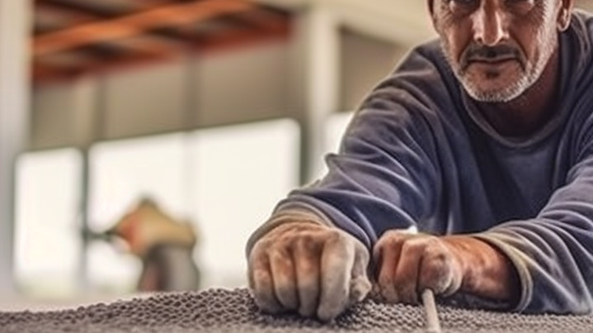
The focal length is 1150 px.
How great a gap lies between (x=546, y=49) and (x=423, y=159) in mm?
235

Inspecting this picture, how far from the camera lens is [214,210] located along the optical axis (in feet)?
33.5

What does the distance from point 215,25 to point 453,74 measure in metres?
8.05

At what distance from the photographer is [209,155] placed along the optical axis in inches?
417

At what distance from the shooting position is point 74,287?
37.3 ft

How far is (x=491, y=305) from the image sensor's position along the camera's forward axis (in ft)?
4.27

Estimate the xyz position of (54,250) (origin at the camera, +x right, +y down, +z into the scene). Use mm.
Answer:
(-2334, 815, 11258)

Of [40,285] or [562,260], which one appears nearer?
[562,260]

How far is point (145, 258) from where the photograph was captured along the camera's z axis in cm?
585

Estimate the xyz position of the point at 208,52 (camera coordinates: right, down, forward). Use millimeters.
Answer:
(-781, -1010, 10394)

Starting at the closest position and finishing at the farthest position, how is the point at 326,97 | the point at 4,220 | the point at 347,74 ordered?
the point at 4,220 < the point at 326,97 < the point at 347,74

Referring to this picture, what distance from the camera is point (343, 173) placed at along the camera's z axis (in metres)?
1.54

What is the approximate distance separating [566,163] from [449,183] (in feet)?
0.58

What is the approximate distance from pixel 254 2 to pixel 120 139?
355 cm

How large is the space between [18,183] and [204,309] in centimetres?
430

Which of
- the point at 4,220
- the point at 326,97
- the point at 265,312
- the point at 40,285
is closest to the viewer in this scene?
the point at 265,312

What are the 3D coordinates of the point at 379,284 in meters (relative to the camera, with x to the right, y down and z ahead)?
(0.09, 0.13, 1.25)

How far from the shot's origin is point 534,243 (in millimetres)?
1301

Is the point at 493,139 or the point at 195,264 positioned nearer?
the point at 493,139

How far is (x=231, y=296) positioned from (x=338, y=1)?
6.06 meters

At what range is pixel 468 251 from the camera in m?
1.28

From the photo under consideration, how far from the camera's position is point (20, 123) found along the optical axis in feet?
18.1

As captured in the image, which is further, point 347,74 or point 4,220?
point 347,74
